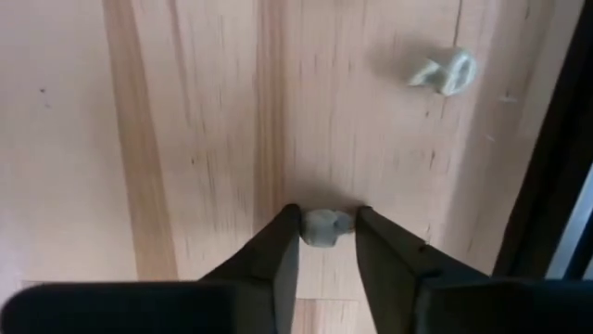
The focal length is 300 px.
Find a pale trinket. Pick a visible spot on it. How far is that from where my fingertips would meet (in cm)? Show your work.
Where the fingertips would meet: at (331, 218), depth ≈ 10.9 cm
Pale trinket: at (322, 227), depth ≈ 9.0 cm
Ahead = object depth - fingertip depth = 9.0 - 10.9 = -1.9 cm
Right of the fingertips ≈ -0.4 cm
Down from the fingertips ≈ 0.0 cm
Total distance = √(ahead² + right² + down²) = √((-1.9)² + (-0.4)² + 0.0²) = 1.9 cm
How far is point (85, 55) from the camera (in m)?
0.074
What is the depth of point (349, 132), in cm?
7.6
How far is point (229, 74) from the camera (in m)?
0.077
